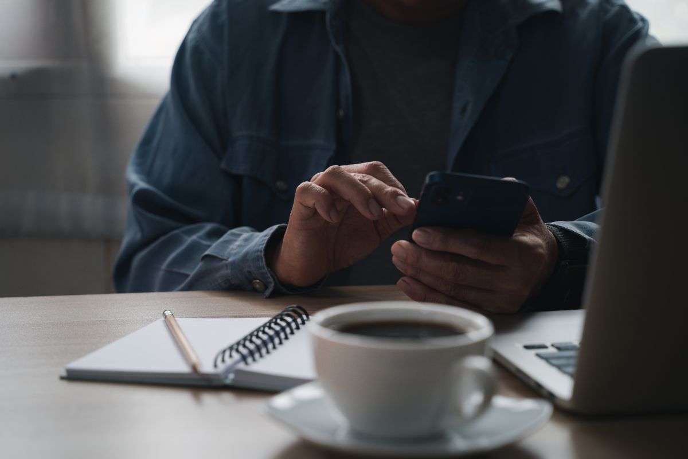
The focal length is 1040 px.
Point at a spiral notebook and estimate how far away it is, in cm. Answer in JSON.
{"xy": [214, 350], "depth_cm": 82.8}
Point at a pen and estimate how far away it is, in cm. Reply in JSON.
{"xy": [182, 341], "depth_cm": 84.0}
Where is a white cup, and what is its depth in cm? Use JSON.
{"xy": [403, 369], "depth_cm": 63.5}
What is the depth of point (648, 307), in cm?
67.9
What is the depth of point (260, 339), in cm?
83.8
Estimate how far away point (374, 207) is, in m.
1.018
